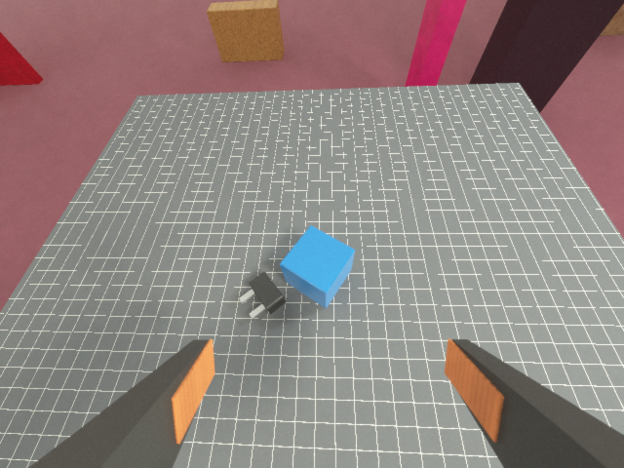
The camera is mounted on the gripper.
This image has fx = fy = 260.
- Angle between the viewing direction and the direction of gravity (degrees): 31
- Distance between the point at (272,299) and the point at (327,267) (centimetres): 7.2
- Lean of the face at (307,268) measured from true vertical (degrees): 90
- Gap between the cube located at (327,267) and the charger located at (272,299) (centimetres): 1.4
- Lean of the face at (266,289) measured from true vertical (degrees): 90
